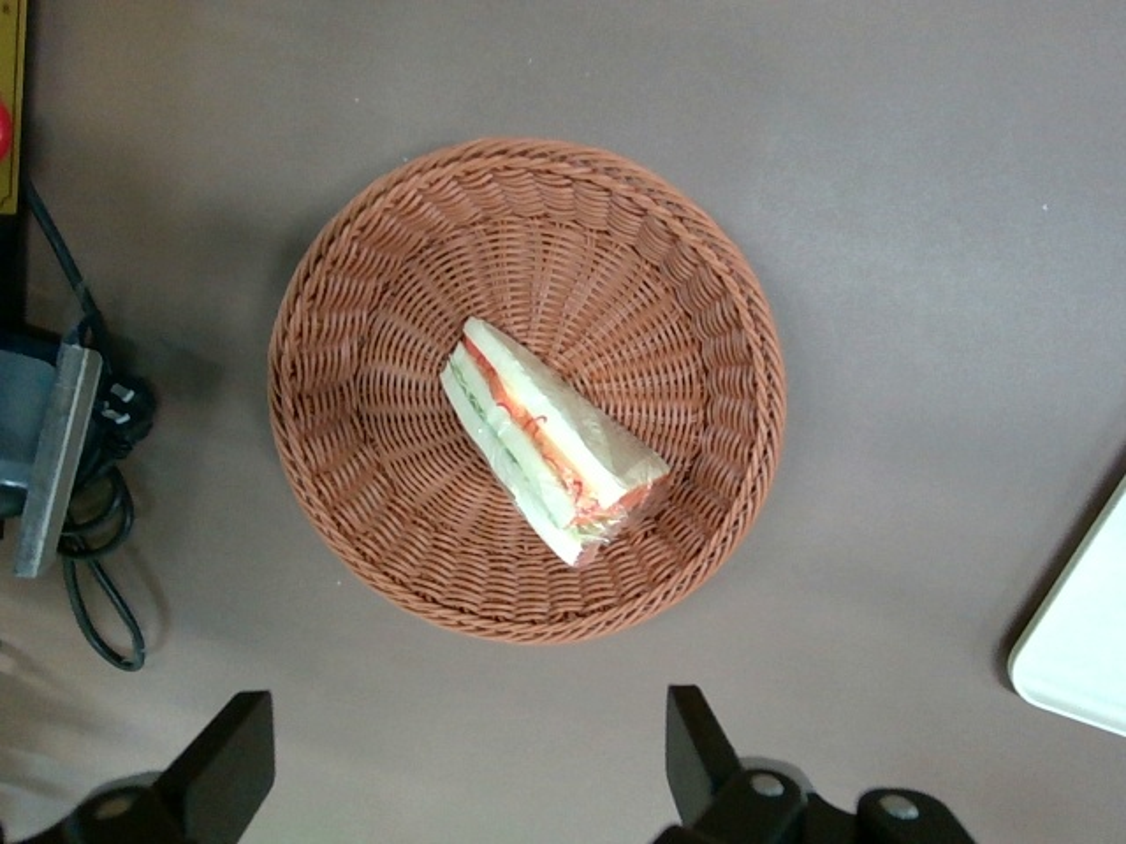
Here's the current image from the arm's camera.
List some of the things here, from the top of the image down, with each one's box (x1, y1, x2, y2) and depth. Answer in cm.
brown wicker basket: [269, 139, 785, 644]; 40.0 cm
wrapped sandwich: [442, 318, 669, 566]; 32.9 cm
white plastic tray: [1010, 480, 1126, 735]; 46.4 cm

